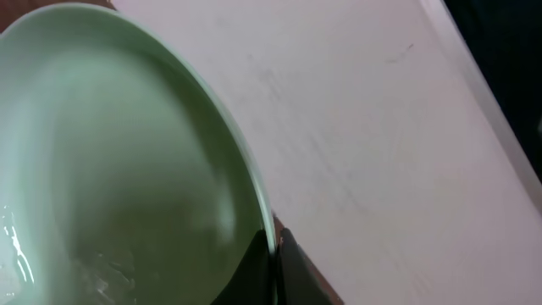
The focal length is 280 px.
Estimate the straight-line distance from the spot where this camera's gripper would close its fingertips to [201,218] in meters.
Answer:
0.04

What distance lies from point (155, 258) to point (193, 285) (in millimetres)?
22

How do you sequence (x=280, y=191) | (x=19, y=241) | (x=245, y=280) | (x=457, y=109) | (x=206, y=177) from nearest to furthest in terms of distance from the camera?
(x=245, y=280), (x=206, y=177), (x=19, y=241), (x=457, y=109), (x=280, y=191)

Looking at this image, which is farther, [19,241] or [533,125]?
[533,125]

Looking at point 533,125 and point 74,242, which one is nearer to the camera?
point 74,242

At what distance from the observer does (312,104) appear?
1.281ft

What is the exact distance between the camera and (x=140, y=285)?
12.9 centimetres

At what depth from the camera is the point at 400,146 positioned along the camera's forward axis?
380mm

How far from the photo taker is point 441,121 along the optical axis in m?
0.35

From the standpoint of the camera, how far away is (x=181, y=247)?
12.3 centimetres

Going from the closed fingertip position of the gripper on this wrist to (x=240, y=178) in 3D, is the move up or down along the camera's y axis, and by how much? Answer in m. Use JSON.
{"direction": "up", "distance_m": 0.024}

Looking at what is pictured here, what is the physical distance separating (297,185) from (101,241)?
344 mm

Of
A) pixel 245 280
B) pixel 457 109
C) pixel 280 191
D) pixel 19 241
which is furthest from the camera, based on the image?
pixel 280 191

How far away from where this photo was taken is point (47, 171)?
13.5 centimetres

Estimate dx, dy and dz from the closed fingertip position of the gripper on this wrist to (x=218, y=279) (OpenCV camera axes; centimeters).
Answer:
(-2.1, 2.1, 2.4)

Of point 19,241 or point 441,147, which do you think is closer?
point 19,241

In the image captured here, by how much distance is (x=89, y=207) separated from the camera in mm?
133

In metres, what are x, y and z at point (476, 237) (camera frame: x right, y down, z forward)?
(0.305, 0.127, 0.399)

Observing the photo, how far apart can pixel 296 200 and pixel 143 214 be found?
1.171 feet

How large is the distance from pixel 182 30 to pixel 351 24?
23.9 centimetres

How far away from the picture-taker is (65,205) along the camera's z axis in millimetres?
136

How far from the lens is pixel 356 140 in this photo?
1.291 feet

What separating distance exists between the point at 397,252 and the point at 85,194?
18.03 inches

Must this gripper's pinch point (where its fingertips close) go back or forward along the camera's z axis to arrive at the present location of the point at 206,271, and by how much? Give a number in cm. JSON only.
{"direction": "forward", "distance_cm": 2.6}

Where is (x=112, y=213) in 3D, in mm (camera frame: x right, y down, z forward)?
(-75, 30, 130)

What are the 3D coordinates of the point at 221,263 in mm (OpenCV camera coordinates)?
(-20, 48, 118)

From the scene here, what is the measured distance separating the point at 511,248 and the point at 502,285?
0.07 metres
